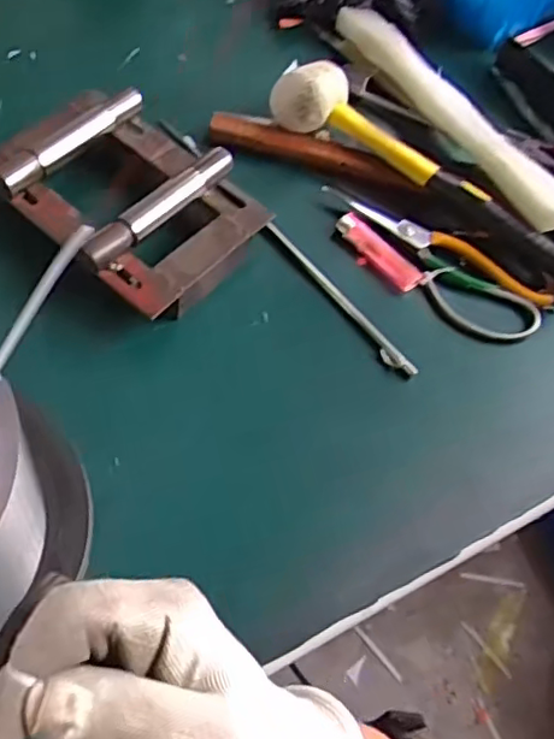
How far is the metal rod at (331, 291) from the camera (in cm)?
50.7
